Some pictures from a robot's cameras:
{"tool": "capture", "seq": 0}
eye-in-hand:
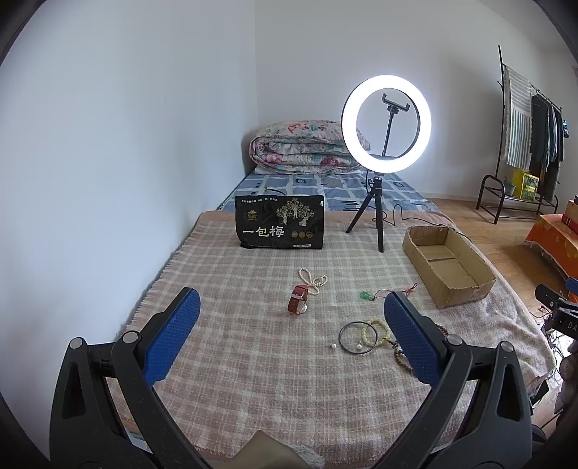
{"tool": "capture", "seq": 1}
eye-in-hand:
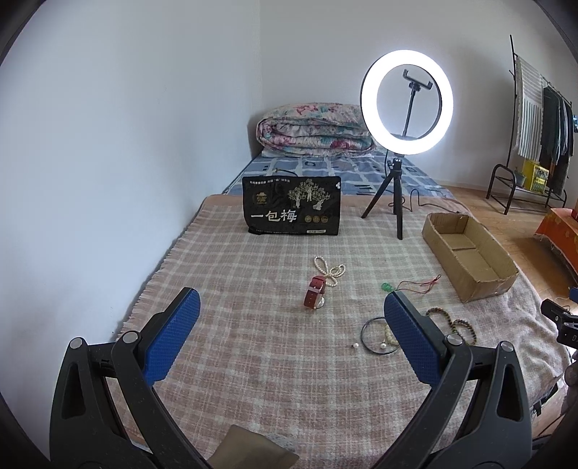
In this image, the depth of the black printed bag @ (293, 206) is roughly 53.5 centimeters.
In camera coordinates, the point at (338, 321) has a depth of 33.8 centimeters.
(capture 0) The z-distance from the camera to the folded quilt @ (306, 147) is 129.0 centimeters.
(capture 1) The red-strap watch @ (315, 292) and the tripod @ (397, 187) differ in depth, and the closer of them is the red-strap watch.
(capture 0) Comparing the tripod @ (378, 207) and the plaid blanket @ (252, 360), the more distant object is the tripod.
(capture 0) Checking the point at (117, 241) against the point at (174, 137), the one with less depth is the point at (117, 241).
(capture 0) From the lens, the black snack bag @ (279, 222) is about 59.0 centimeters away.
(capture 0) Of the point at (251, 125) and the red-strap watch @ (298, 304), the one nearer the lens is the red-strap watch @ (298, 304).
